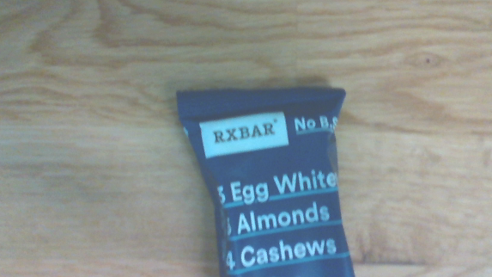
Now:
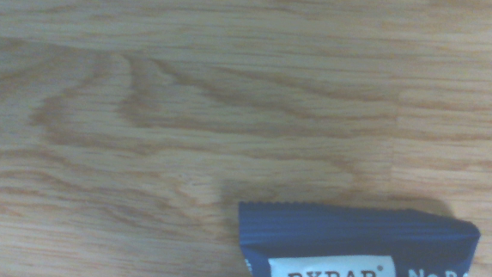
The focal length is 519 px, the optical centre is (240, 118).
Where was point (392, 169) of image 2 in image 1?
[297, 61]
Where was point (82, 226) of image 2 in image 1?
[75, 123]
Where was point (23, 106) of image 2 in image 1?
[21, 40]
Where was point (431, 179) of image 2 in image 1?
[325, 65]
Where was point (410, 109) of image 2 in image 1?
[306, 17]
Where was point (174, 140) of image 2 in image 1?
[137, 55]
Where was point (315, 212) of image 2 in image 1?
[242, 92]
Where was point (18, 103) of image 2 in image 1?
[17, 38]
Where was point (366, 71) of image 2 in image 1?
out of view
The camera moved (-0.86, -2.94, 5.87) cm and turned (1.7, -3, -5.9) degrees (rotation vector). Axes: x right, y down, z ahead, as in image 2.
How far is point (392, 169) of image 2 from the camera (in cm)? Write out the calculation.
In image 1: (297, 61)
Lens distortion: small
Without the rotation = (297, 61) rotated by (-1.7, 3, 5.9) degrees = (329, 84)
Disparity in y = 84 - 169 = -85 px
Pixels from centre = 84 - 118 = -34 px
Depth = (focal length · move down - pixels from centre · move ahead) / disparity = (519 · (-2.94) - (-34) · 5.87) / (-85) = (-1525.86 - (-199.58)) / (-85) = -1326.28 / (-85) = 15.6 cm
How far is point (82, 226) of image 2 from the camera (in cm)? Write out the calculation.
In image 1: (75, 123)
Lens distortion: small
Without the rotation = (75, 123) rotated by (-1.7, 3, 5.9) degrees = (104, 123)
Disparity in y = 123 - 226 = -103 px
Pixels from centre = 123 - 118 = 5 px
Depth = (focal length · move down - pixels from centre · move ahead) / disparity = (519 · (-2.94) - 5 · 5.87) / (-103) = (-1525.86 - 29.35) / (-103) = -1555.21 / (-103) = 15.1 cm
